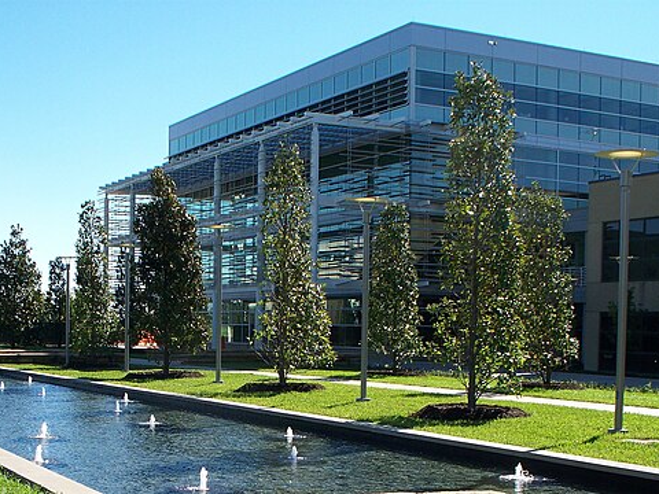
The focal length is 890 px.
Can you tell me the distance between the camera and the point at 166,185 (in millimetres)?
34957

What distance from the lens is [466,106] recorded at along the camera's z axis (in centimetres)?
2040

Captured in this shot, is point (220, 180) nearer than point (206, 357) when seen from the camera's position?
No

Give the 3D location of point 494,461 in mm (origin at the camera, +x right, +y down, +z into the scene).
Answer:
(2763, 3589, 14822)

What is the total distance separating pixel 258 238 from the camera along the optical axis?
5480 cm

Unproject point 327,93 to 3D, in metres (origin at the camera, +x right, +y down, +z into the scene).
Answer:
(-0.13, -9.49, 55.17)

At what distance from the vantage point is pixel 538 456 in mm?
14133

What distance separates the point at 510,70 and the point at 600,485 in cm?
4153

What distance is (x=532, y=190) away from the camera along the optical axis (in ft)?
103

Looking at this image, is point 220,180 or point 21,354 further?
point 220,180

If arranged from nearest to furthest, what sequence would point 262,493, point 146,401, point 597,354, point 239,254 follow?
point 262,493
point 146,401
point 597,354
point 239,254

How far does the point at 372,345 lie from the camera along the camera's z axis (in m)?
34.5

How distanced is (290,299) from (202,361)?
19575 millimetres

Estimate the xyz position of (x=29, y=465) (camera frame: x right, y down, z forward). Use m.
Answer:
(-4.21, 3.07, 12.57)

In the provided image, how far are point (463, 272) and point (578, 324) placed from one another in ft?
85.8

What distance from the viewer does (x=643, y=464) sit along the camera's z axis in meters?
13.2

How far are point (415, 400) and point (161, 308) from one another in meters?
13.8

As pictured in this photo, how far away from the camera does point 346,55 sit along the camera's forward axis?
176ft

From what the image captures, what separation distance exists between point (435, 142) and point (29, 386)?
25552 millimetres

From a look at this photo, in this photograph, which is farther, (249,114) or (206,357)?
(249,114)

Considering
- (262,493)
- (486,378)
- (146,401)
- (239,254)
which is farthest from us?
(239,254)

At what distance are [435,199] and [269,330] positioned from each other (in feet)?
76.8

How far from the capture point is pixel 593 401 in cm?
2286
